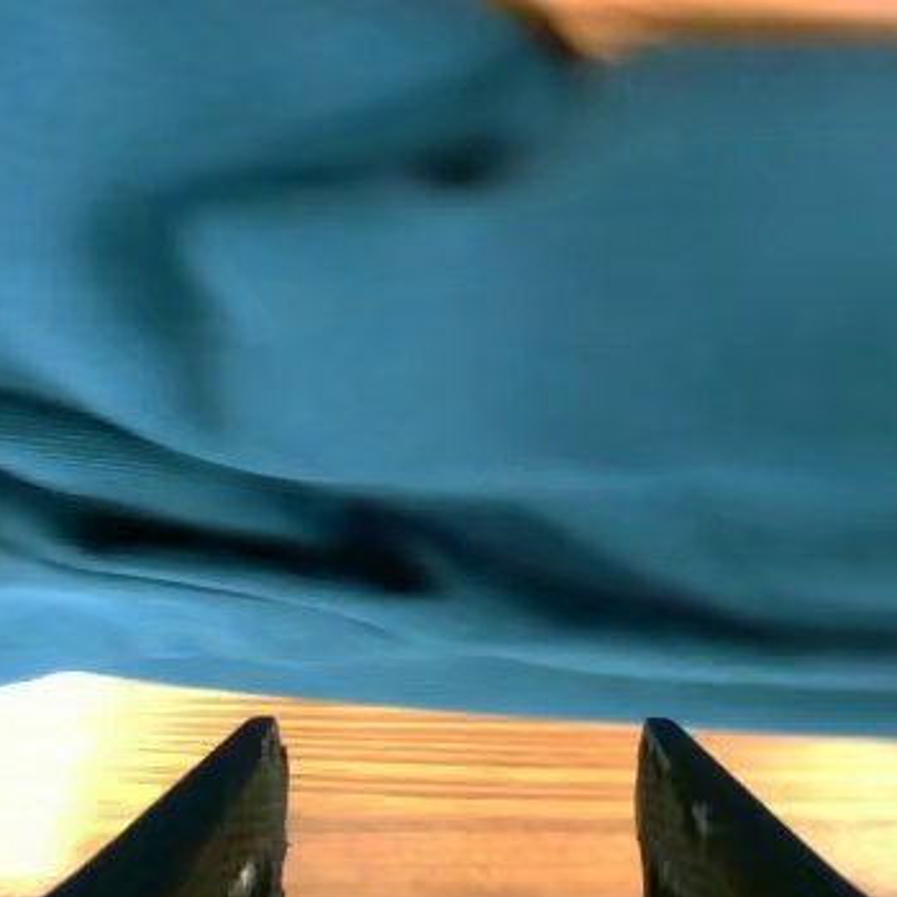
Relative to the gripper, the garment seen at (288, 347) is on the left.
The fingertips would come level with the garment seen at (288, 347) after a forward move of 8.6cm.
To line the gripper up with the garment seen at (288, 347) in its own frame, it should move 3.5cm left and 2.1cm up.
